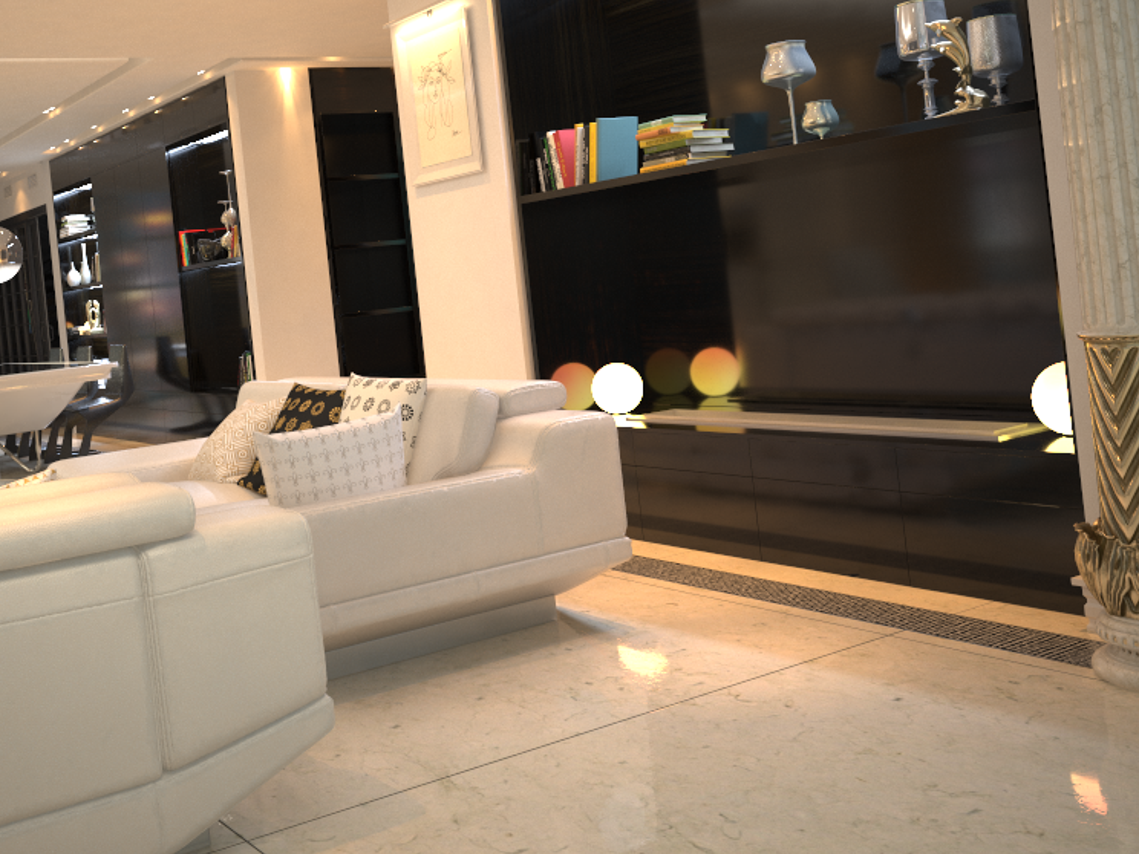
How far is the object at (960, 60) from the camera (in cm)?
400.1
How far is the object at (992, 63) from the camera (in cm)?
416.1
